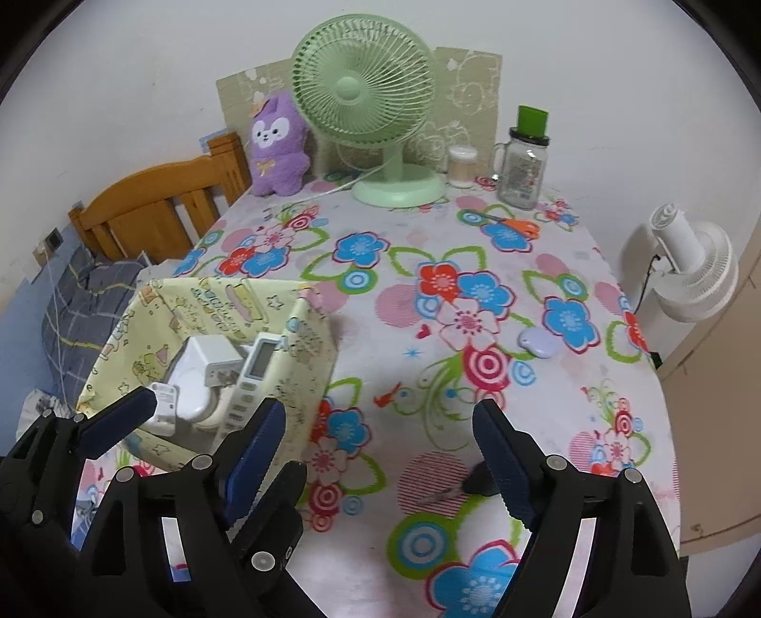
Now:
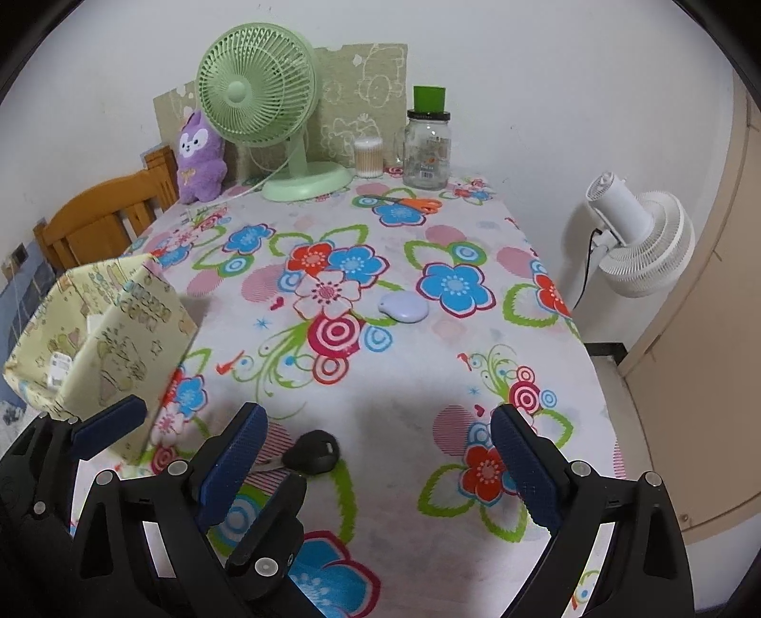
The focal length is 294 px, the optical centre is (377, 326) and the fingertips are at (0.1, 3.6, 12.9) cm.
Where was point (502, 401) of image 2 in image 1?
[610, 427]
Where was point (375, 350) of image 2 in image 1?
[523, 384]
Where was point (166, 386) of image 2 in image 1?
[314, 420]
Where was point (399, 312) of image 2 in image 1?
[536, 348]
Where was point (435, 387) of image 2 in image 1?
[570, 417]
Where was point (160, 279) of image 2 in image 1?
[318, 311]
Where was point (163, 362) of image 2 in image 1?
[315, 397]
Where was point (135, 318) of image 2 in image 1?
[301, 360]
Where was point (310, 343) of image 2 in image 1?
[467, 376]
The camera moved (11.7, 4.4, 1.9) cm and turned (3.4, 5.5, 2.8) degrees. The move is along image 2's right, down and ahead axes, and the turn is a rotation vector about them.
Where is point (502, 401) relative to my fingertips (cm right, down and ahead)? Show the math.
Same point in image 1: (610, 427)
Lens distortion: too large to triangulate
Estimated depth: about 20.2 cm
Right of the camera: about 9.3 cm
Down from the camera: about 5.7 cm
Offset = (right, down, depth) - fingertips = (9.3, 5.7, 20.2) - (0.1, 3.6, 12.9) = (9.2, 2.1, 7.3) cm
Between the fingers? no
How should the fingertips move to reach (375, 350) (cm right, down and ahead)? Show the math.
Same point in image 1: (523, 384)
Lens distortion: too large to triangulate
Estimated depth: about 23.9 cm
Right of the camera = (x - centre x) * depth / focal length = (375 - 377) * 23.9 / 294 = -0.2 cm
Down from the camera = (y - centre y) * depth / focal length = (350 - 326) * 23.9 / 294 = 2.0 cm
Offset = (right, down, depth) - fingertips = (-0.2, 2.0, 23.9) - (0.1, 3.6, 12.9) = (-0.3, -1.6, 11.0) cm
Between the fingers? no
